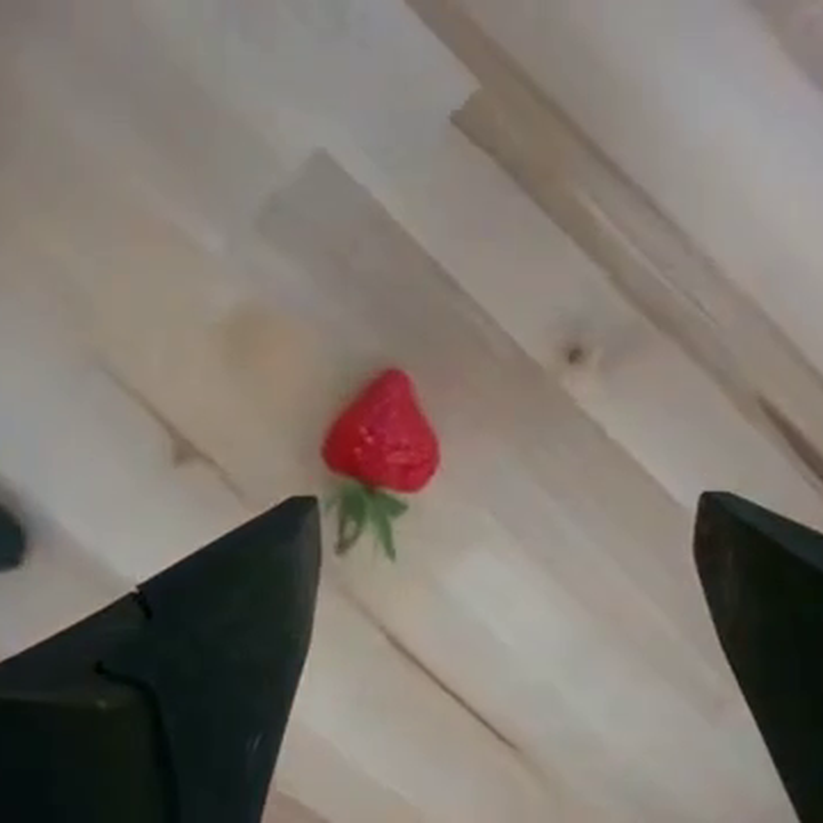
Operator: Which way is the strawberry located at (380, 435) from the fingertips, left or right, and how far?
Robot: left by 3.1 centimetres
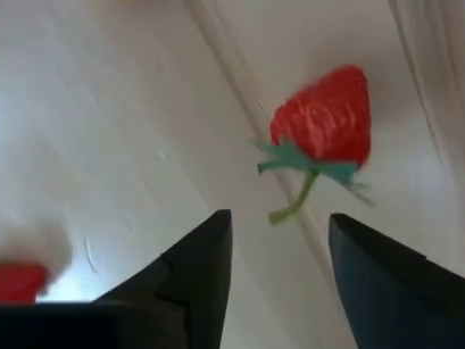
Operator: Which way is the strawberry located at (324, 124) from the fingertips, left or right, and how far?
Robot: right by 1.1 centimetres
